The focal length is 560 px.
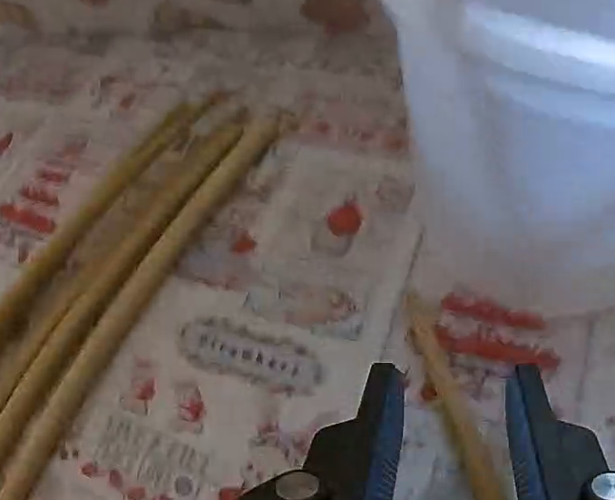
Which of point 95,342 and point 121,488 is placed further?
point 95,342

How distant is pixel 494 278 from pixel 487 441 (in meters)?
0.042

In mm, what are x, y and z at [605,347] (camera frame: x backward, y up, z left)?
(-130, -27, -78)

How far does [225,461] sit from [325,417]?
2.9 centimetres

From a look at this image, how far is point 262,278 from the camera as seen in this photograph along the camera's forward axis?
0.165 meters

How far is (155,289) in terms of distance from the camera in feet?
0.558

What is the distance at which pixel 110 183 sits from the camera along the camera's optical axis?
201mm

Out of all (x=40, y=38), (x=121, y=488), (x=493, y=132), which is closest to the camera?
(x=493, y=132)

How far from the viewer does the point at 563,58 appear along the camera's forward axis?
2.66 inches

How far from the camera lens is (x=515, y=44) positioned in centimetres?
7.0

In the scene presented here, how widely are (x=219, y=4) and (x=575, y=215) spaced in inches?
7.33

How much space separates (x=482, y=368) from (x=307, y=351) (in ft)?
0.153

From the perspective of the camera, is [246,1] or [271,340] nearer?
[271,340]

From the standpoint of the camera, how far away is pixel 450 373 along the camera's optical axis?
13.7 cm

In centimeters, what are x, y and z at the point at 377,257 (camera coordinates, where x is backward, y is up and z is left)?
(-16.1, -0.2, -2.0)

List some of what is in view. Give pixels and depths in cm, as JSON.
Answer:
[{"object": "white plastic cup", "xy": [592, 97], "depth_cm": 7.1}, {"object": "single bamboo chopstick", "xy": [488, 478], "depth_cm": 11.8}]

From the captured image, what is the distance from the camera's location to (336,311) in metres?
0.154

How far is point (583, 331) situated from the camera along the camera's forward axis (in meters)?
0.134
